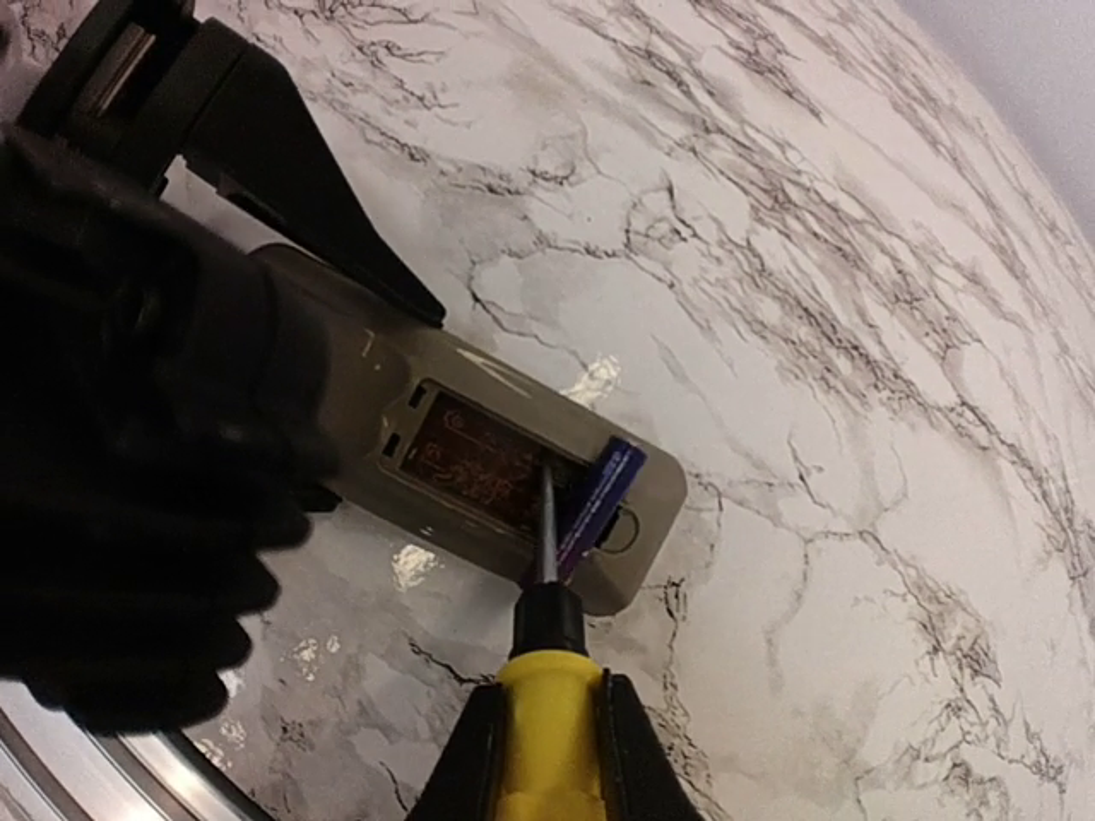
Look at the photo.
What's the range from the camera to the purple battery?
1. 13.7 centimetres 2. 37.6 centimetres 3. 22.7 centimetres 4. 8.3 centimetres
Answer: 1
